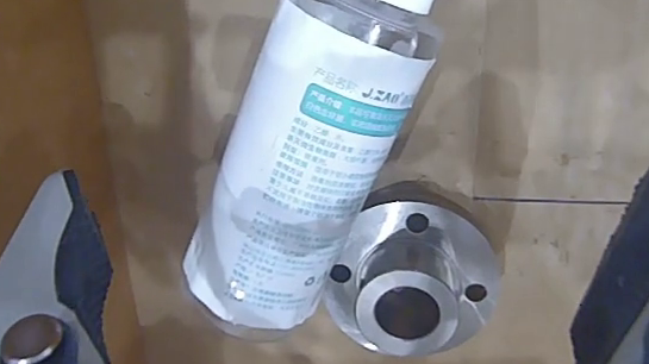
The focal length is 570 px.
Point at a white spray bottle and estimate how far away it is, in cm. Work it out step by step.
Pixel: (350, 49)
Opposite edges: (270, 26), (420, 84)
Apparent size = √((420 − 270)² + (84 − 26)²) = 161 px
True size ≈ 3.7 cm
Distance from the camera = focal length × true size ÷ apparent size = 570 × 3.7 ÷ 161 = 13.1 cm
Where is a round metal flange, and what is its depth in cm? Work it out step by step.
Pixel: (413, 284)
Opposite edges: (374, 350), (456, 209)
Apparent size = √((456 − 374)² + (350 − 209)²) = 163 px
True size ≈ 4.6 cm
Distance from the camera = focal length × true size ÷ apparent size = 570 × 4.6 ÷ 163 = 16.1 cm
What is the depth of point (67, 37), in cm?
15.9
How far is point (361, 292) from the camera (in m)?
0.158
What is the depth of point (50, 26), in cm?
15.3
